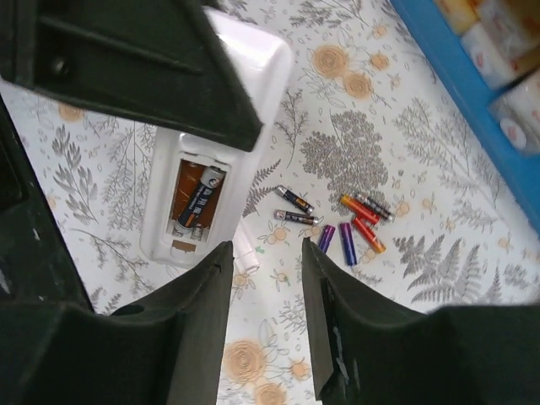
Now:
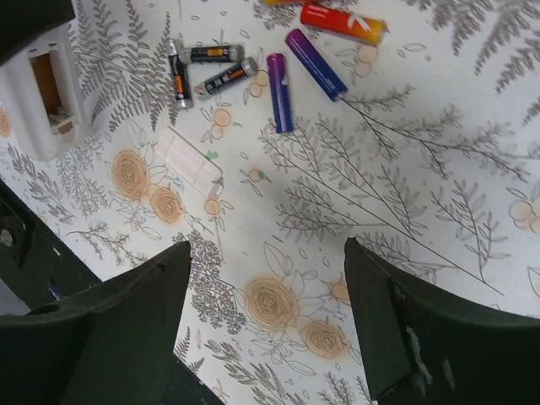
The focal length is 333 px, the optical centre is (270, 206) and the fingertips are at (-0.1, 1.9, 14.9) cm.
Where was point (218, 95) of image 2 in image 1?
[285, 221]
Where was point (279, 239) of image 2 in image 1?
[275, 321]
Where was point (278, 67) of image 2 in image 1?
[330, 233]
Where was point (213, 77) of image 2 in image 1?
[290, 212]
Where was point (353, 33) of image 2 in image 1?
[372, 243]
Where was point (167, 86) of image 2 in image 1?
[254, 194]
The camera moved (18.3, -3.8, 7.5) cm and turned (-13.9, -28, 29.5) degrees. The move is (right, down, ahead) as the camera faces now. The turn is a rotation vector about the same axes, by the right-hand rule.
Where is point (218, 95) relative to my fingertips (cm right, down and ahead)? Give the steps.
In image 1: (285, 221)
Lens distortion: small
Without the rotation = (285, 221) rotated by (13.9, 28, -29.5) degrees = (445, 79)
Shift in x = 445 − 218 = 227 px
Pixels from centre = 445 − 270 = 175 px
Depth = (focal length × move right − pixels from centre × move ahead) ÷ shift = (333 × 18.3 − 175 × 7.5) ÷ 227 = (6093.9 − 1312.5) ÷ 227 = 4781.4 ÷ 227 = 21.1 cm
Right of the camera = (x − centre x) × depth ÷ focal length = (218 − 270) × 21.1 ÷ 333 = -3.3 cm
Down from the camera = (y − centre y) × depth ÷ focal length = (95 − 206) × 21.1 ÷ 333 = -7.0 cm
Offset = (right, down, depth) − fingertips = (-3.3, -7.0, 21.1) − (-0.1, 1.9, 14.9) = (-3.2, -8.9, 6.2) cm
Would the fingertips close on that exact spot? no
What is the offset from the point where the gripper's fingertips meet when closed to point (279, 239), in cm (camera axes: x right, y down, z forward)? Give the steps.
In image 1: (275, 321)
Lens distortion: small
Without the rotation = (275, 321) rotated by (13.9, 28, -29.5) degrees = (487, 185)
Shift in x = 487 − 279 = 208 px
Pixels from centre = 487 − 270 = 217 px
Depth = (focal length × move right − pixels from centre × move ahead) ÷ shift = (333 × 18.3 − 217 × 7.5) ÷ 208 = (6093.9 − 1627.5) ÷ 208 = 4466.4 ÷ 208 = 21.5 cm
Right of the camera = (x − centre x) × depth ÷ focal length = (279 − 270) × 21.5 ÷ 333 = 0.6 cm
Down from the camera = (y − centre y) × depth ÷ focal length = (239 − 206) × 21.5 ÷ 333 = 2.1 cm
Offset = (right, down, depth) − fingertips = (0.6, 2.1, 21.5) − (-0.1, 1.9, 14.9) = (0.7, 0.2, 6.6) cm
Would the fingertips close on that exact spot? no
